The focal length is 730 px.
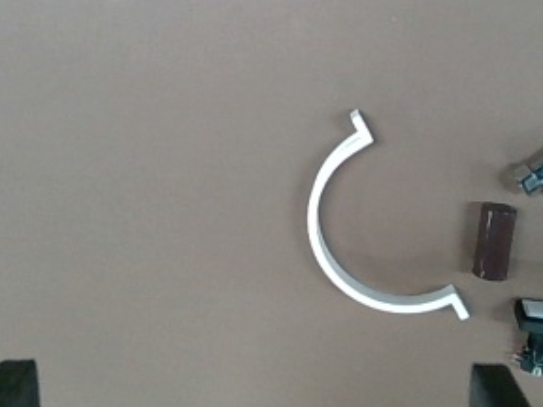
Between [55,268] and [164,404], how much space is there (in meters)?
0.16

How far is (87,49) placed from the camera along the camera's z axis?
629 millimetres

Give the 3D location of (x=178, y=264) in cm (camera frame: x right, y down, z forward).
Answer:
(-8.3, 5.3, 66.9)

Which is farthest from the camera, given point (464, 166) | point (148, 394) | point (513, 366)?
point (148, 394)

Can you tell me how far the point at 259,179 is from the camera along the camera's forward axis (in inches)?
25.18

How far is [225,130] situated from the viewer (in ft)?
2.07

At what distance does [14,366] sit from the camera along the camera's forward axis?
160mm

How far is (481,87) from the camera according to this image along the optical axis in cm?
59.5

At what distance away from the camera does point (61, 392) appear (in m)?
0.72

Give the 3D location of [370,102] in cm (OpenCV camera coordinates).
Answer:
(8.4, -8.6, 61.0)

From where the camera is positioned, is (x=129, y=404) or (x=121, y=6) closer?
(x=121, y=6)

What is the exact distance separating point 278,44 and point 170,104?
0.352ft

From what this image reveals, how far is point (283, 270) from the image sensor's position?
658mm

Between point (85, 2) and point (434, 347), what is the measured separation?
429mm

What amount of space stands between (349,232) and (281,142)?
99 millimetres

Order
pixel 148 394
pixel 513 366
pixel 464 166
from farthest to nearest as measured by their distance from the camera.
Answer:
1. pixel 148 394
2. pixel 513 366
3. pixel 464 166

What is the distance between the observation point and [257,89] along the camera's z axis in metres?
0.62

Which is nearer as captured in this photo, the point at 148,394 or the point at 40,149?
the point at 40,149

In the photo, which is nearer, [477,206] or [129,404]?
[477,206]

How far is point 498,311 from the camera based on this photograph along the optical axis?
0.64 metres

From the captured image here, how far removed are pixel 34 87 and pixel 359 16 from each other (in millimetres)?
290

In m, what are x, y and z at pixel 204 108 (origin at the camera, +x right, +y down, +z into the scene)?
(-0.057, -0.083, 0.629)

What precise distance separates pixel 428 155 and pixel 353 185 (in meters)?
0.07
